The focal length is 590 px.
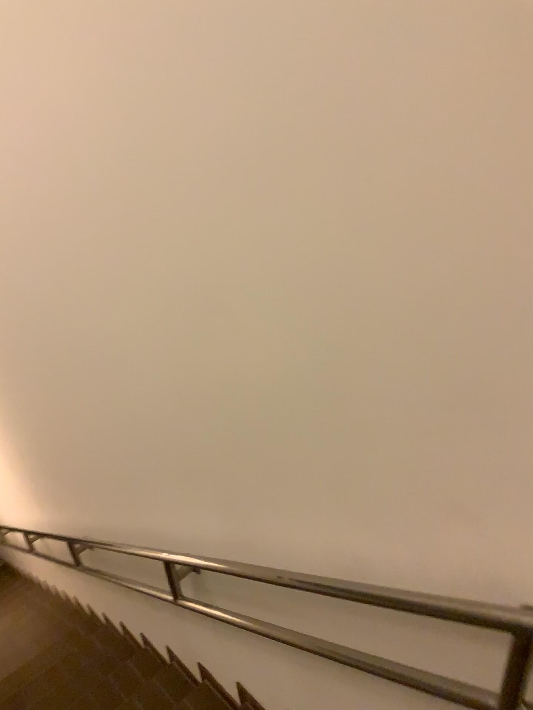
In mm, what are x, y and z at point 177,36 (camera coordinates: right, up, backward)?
(-136, 484, -920)

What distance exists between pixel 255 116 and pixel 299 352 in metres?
0.39

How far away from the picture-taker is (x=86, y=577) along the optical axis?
3.49 meters

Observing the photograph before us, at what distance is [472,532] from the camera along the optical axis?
0.88 metres

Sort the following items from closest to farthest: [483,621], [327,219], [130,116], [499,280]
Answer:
1. [499,280]
2. [327,219]
3. [483,621]
4. [130,116]

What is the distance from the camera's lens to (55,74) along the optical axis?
1.26 metres

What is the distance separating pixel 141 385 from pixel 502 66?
49.2 inches

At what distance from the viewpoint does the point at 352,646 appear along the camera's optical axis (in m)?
1.25

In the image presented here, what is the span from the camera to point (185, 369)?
4.52 ft

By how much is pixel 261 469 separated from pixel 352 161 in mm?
752

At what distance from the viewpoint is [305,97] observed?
776 mm

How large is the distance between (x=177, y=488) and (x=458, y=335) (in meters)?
1.19

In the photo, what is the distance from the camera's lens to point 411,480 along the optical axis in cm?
94

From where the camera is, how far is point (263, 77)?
2.68 feet

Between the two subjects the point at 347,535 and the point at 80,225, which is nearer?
the point at 347,535

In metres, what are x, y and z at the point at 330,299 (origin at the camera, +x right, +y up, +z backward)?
(0.10, 0.07, -0.90)

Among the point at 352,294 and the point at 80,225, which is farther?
the point at 80,225

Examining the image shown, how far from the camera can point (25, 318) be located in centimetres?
225

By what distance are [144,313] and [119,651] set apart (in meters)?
2.39

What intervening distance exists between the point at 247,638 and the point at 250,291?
4.23 ft

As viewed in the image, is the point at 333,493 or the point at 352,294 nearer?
the point at 352,294

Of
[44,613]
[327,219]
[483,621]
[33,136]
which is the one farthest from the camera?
[44,613]

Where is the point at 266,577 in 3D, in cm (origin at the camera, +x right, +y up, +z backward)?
(0, -57, -147)
